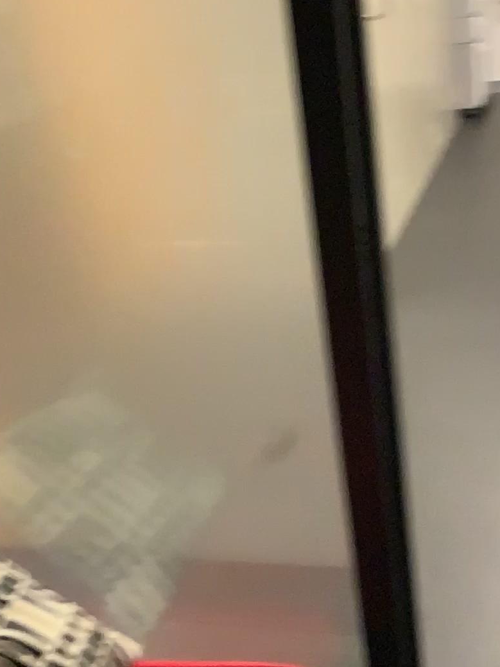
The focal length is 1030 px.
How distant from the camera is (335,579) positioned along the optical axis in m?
1.76

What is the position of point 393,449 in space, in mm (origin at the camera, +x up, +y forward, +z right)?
(-165, 1458, 204)

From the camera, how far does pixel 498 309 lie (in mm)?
3700

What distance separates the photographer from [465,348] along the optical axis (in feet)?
11.3

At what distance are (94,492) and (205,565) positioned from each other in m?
0.24

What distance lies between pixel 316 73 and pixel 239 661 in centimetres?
94

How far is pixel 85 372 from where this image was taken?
163 cm

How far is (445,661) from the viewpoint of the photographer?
6.66 feet

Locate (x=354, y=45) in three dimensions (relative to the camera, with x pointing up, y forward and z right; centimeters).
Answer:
(34, 123, 12)

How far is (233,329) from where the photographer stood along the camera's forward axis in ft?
4.89

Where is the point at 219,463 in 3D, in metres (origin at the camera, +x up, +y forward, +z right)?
(-0.21, 1.66, -0.05)

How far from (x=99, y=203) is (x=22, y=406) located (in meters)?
0.42

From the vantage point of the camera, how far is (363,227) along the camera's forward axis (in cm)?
132

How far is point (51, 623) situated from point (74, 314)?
0.46m

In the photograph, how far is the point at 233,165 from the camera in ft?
4.55

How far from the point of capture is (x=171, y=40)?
4.41 feet
